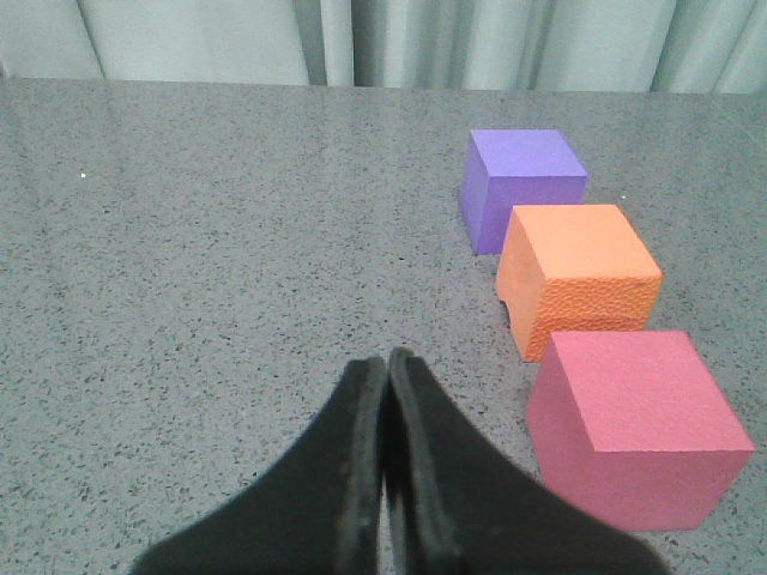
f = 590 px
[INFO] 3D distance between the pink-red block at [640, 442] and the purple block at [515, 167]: 19.3 centimetres.
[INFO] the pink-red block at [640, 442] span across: 8.6 centimetres.
